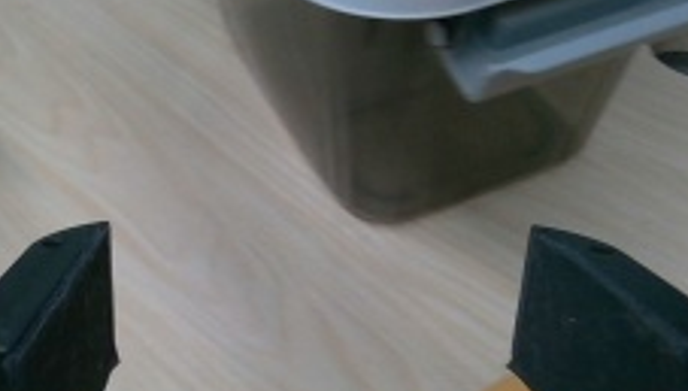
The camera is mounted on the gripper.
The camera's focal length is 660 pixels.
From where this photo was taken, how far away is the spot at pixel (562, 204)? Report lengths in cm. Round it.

Around 31 cm

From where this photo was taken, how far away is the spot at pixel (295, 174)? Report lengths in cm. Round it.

Around 32 cm

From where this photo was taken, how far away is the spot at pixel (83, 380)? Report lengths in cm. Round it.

Around 8 cm

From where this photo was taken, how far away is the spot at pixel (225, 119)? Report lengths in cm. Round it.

Around 34 cm

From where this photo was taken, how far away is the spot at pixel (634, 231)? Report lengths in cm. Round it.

Around 30 cm

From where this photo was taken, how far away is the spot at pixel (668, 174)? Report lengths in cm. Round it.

Around 32 cm

